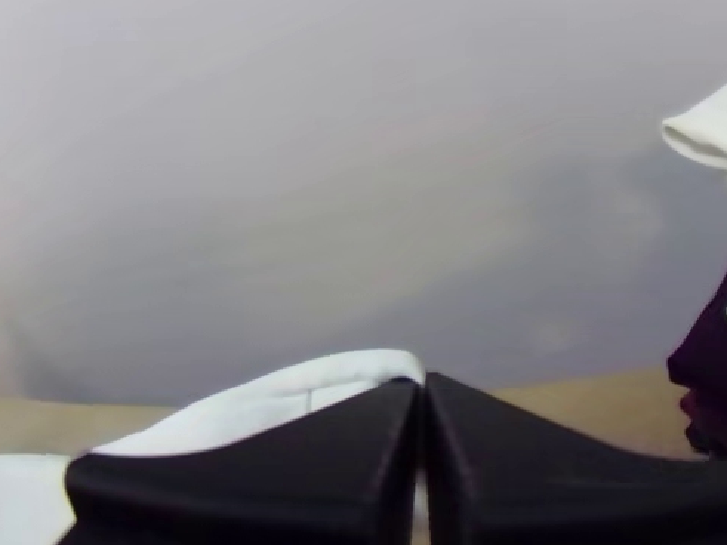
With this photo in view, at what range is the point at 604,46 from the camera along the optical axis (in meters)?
0.247

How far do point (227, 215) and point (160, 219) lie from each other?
0.218 feet

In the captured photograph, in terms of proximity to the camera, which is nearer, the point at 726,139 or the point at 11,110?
the point at 726,139

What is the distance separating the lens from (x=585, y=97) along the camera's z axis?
0.876 feet

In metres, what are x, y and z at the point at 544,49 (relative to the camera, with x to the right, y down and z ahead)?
(0.101, -0.128, 0.259)

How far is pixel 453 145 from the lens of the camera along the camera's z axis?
12.02 inches

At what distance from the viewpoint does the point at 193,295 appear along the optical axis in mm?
432

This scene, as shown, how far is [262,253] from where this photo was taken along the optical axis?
1.274ft

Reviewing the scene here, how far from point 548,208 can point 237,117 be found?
0.216m

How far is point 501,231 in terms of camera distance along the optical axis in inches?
12.96

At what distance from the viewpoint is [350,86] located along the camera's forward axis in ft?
0.982

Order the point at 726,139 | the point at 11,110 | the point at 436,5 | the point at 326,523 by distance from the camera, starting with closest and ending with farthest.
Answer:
the point at 326,523 → the point at 726,139 → the point at 436,5 → the point at 11,110

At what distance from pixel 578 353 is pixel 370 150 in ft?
0.720

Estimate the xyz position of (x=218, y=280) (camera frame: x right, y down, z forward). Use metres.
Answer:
(-0.122, 0.007, 0.415)

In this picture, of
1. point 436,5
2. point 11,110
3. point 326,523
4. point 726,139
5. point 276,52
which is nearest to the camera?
point 326,523

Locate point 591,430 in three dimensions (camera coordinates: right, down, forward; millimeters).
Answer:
(133, 96, 270)

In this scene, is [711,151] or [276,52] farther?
[276,52]

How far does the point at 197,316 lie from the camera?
44.6cm

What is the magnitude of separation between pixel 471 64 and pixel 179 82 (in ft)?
0.651

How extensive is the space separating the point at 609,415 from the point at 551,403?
0.130 feet

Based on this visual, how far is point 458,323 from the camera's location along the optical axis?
37.8cm

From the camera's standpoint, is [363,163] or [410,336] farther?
[410,336]

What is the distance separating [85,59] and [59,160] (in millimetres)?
104
